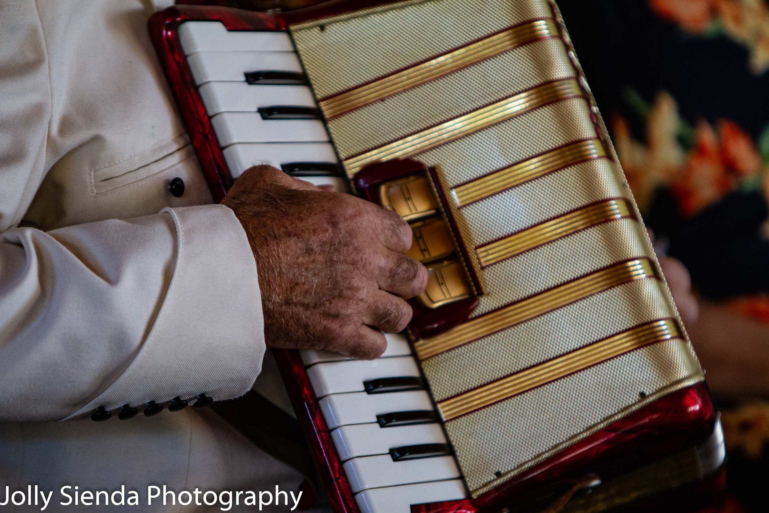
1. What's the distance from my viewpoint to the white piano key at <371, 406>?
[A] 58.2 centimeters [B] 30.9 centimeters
[A]
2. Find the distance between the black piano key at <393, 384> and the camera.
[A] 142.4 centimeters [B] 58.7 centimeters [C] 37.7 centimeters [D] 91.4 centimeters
[B]
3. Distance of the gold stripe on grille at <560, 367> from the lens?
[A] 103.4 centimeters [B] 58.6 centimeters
[B]
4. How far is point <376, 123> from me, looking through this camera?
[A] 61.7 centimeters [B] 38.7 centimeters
[A]
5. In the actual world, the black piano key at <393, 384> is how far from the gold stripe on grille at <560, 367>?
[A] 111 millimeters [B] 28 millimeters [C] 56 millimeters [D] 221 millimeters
[A]
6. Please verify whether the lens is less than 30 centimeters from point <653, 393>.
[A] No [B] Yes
[A]
